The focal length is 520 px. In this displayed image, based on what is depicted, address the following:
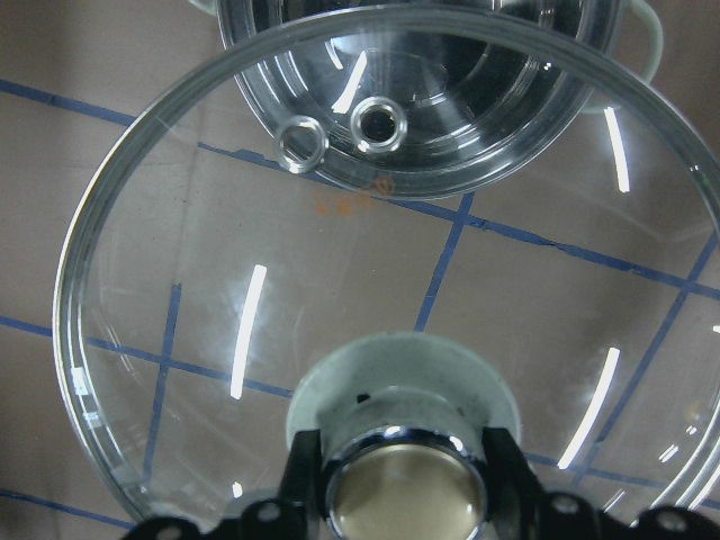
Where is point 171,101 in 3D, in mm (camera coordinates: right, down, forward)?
(-65, -57, 177)

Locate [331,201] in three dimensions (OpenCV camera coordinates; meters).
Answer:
(-0.028, -0.062, 0.478)

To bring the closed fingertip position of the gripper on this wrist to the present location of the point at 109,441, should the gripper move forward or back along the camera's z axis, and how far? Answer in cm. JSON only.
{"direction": "forward", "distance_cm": 4.2}

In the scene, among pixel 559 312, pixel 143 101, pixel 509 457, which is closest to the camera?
pixel 509 457

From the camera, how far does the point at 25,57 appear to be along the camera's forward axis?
0.451 m

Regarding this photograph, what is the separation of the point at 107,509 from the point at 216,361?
0.915 ft

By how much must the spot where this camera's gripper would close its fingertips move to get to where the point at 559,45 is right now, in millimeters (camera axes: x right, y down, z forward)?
(55, -133, 16)

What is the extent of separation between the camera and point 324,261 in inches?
19.51

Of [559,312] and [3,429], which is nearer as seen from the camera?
[559,312]

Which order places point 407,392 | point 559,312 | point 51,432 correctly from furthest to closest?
point 51,432 > point 559,312 > point 407,392

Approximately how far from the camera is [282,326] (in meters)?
0.514

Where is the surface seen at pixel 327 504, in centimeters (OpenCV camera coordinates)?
(-0.9, 6.0, 13.4)

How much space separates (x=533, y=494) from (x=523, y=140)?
0.274m

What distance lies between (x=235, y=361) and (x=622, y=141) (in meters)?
0.418

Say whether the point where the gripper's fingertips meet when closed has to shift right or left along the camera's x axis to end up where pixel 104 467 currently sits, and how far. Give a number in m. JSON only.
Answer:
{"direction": "left", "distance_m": 0.111}

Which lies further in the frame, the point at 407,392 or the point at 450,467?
the point at 407,392

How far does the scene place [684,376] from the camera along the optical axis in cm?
54.6

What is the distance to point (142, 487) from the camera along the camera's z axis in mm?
212

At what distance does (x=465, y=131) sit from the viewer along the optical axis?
0.356m

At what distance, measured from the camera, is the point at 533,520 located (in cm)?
10.7

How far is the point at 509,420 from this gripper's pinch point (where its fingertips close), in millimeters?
35

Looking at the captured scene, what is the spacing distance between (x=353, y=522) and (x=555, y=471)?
1.758 feet

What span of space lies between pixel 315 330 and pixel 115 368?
20.6 centimetres

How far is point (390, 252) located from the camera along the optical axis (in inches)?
19.85

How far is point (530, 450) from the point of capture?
23.04 inches

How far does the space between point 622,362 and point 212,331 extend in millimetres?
420

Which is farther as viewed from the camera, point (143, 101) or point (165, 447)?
point (165, 447)
